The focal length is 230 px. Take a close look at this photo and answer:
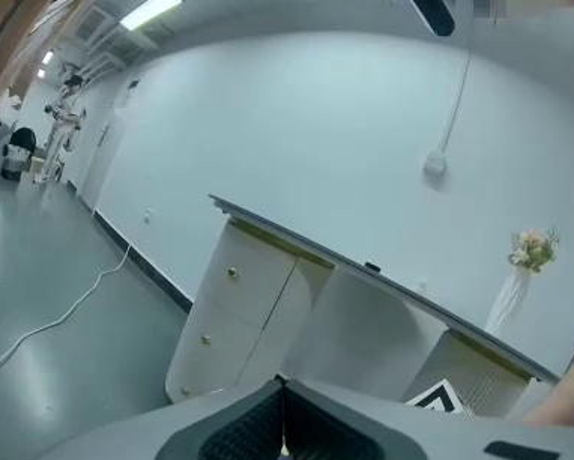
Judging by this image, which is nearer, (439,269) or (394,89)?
(439,269)

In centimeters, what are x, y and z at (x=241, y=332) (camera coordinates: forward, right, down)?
(58.2, -12.9, 28.6)

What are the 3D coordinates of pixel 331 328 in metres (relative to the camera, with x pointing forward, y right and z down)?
(0.942, 0.203, 0.437)

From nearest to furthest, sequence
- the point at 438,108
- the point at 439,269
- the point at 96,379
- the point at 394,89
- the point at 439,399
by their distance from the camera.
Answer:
1. the point at 439,399
2. the point at 96,379
3. the point at 439,269
4. the point at 438,108
5. the point at 394,89

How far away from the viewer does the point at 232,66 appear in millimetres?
1688

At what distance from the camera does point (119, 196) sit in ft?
6.538

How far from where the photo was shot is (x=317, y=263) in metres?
0.624

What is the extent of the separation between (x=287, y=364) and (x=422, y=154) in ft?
3.933

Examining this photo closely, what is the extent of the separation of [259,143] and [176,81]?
1.501 meters

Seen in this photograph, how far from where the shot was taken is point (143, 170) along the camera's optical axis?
1.866 m

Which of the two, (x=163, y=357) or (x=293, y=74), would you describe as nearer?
(x=163, y=357)

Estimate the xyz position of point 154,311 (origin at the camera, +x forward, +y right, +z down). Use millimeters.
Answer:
(1157, -789, 459)

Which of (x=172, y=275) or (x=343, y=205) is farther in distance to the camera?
(x=172, y=275)

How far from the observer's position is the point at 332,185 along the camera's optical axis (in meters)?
1.117

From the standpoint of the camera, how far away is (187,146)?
1653 millimetres

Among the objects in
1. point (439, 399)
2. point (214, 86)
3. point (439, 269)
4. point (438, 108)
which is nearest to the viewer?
point (439, 399)

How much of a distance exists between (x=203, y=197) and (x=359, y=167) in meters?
0.966

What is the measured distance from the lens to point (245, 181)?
4.384ft

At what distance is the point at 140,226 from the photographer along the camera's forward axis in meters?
1.716

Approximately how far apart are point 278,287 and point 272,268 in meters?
0.056

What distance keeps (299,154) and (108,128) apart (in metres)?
3.003

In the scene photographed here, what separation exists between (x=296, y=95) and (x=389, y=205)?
2.908 feet

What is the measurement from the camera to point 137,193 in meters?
1.836
